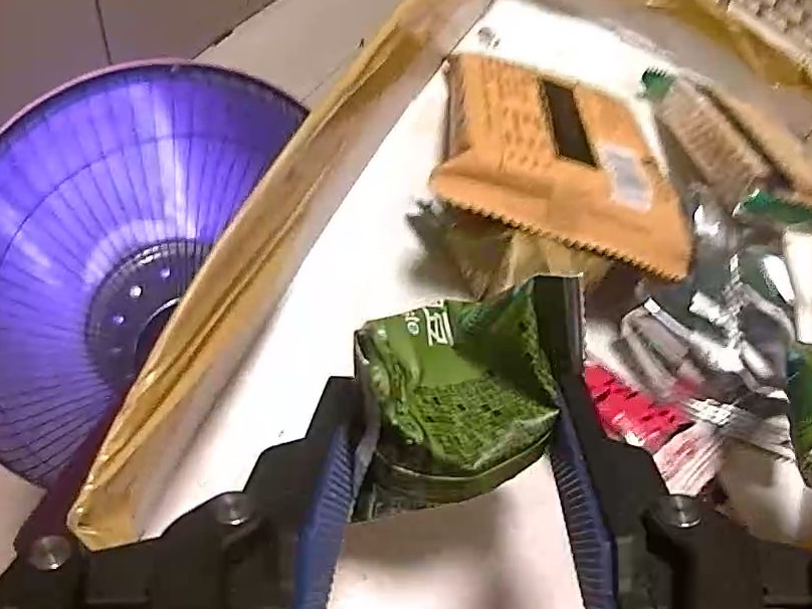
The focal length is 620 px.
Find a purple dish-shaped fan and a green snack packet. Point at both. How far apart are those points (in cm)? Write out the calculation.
Purple dish-shaped fan: pixel (85, 218), depth: about 40.6 cm
Green snack packet: pixel (454, 377), depth: about 11.1 cm
Offset in the image plane: about 27.7 cm
Depth offset = 40.6 - 11.1 = 29.5 cm
Distance = sqrt(offset in the image plane^2 + depth offset^2) = sqrt(27.7^2 + 29.5^2) = 40.5 cm
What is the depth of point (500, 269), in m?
0.16
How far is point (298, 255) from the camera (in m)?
0.17
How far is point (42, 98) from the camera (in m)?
0.36
